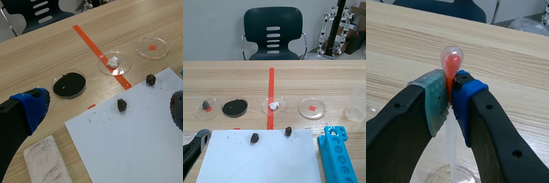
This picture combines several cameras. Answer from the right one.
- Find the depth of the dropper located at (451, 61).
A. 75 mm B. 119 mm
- B.
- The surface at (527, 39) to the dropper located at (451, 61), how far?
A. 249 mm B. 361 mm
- B.
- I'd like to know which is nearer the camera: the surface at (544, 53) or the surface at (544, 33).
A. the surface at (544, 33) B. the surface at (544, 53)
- B.
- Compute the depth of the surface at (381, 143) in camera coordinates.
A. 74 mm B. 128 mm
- A.
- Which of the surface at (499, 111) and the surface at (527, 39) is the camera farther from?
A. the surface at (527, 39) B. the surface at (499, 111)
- A.
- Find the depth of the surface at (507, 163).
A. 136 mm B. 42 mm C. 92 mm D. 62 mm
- D.
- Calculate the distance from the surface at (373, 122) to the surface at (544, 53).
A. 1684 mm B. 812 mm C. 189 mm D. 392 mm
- D.
